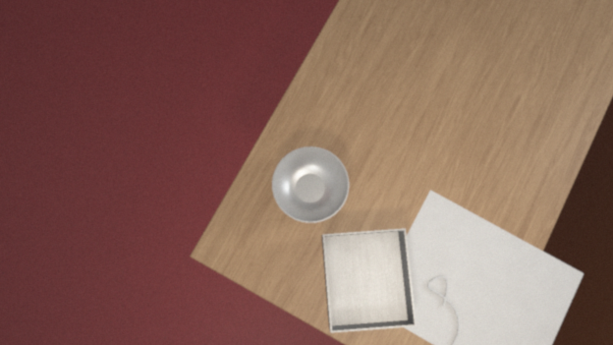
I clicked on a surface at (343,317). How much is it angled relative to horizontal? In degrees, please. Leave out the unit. 0
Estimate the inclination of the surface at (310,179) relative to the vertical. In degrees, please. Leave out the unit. 90
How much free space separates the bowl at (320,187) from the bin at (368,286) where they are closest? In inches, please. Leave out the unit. 1.2
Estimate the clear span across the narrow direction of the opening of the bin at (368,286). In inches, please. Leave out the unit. 7.4
